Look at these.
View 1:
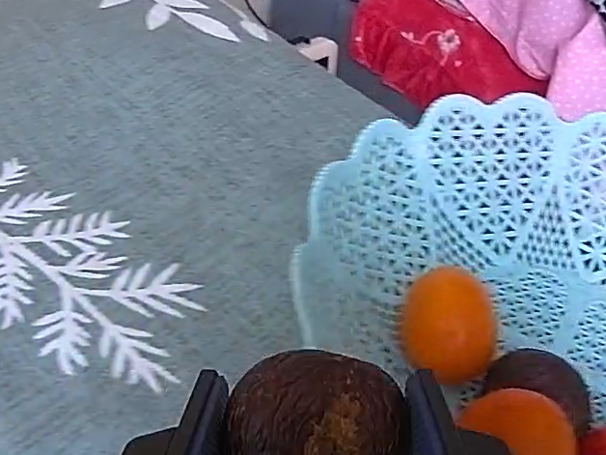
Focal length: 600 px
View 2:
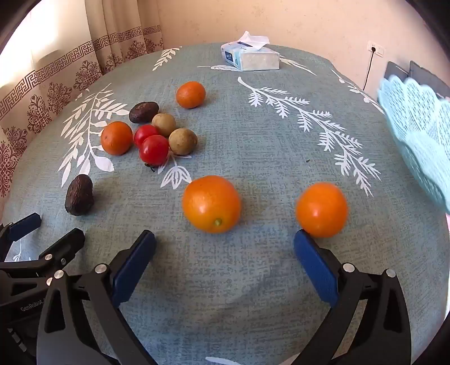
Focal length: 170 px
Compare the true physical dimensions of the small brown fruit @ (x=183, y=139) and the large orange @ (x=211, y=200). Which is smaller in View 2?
The small brown fruit
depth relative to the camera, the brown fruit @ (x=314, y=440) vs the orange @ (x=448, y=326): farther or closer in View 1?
Closer
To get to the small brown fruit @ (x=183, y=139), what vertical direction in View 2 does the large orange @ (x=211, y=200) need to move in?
Up
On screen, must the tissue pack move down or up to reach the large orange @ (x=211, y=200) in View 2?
Down
